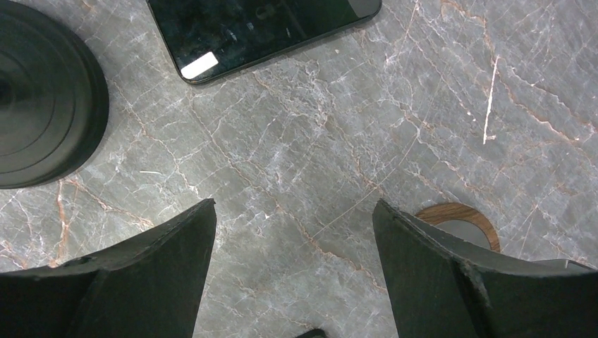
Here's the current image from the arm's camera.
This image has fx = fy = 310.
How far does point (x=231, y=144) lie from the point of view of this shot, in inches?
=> The camera is 8.4 in from point (x=231, y=144).
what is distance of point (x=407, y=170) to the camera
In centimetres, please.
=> Point (x=407, y=170) sits about 23.4 cm away.
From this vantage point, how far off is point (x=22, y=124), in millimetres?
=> Depth: 179 mm.
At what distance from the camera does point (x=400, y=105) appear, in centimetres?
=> It's about 22.8 cm away.
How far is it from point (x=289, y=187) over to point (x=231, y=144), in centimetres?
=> Straight line: 5.1 cm.
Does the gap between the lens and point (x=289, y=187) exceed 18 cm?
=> Yes.
